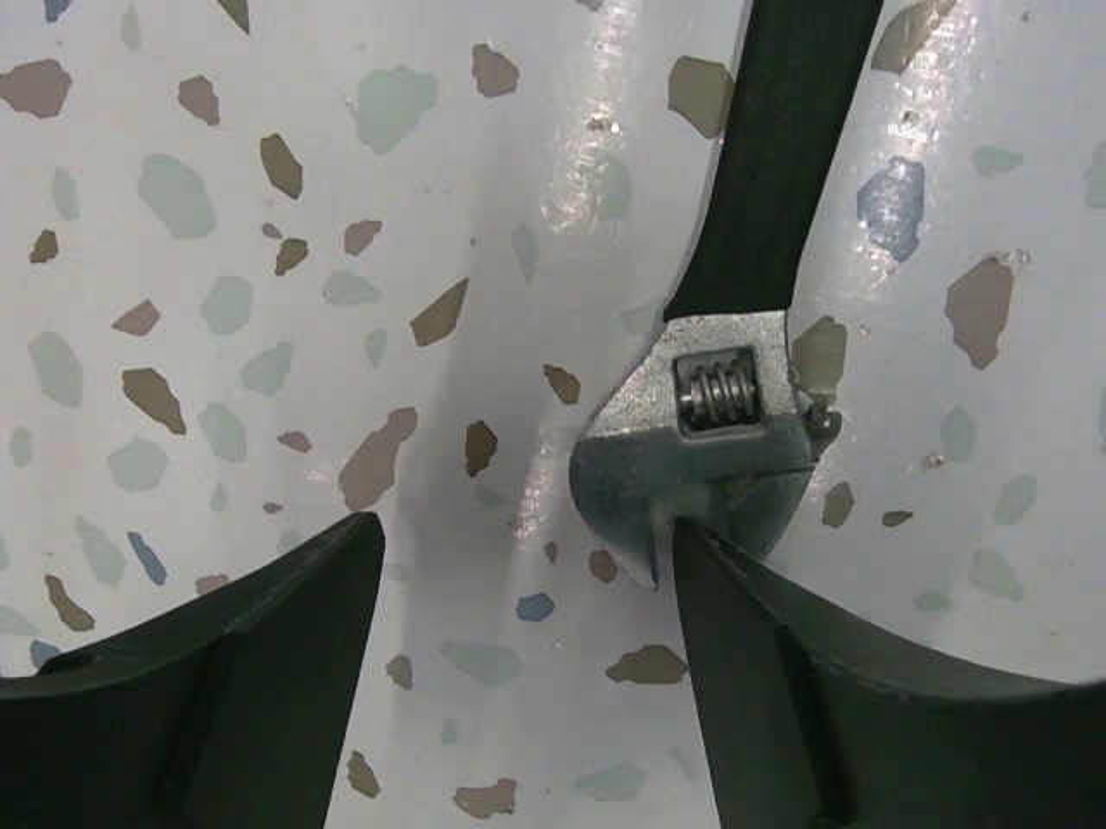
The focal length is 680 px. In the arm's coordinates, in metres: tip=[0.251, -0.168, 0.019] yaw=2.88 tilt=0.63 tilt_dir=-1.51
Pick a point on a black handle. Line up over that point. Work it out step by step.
Black handle: at (794, 156)
Spot straight below the gripper: (537, 515)
Error right in the picture ≈ 0.050 m
Error up in the picture ≈ 0.077 m
Picture right, in the arm's axes = (cos(yaw), sin(yaw)) = (cos(2.88), sin(2.88)) = (-0.966, 0.259)
Picture up, in the arm's axes = (-sin(yaw), cos(yaw)) = (-0.259, -0.966)
Move = error right × picture right + error up × picture up = 0.050 × (-0.966, 0.259) + 0.077 × (-0.259, -0.966) = (-0.068, -0.061) m
Goal = tip + move = (0.251, -0.168) + (-0.068, -0.061) = (0.183, -0.229) m
Distance to move = √((-0.068)² + (-0.061)²) = 0.091 m
Lined up to begin with (within 0.02 m)? 0.091 ≥ 0.02, so no
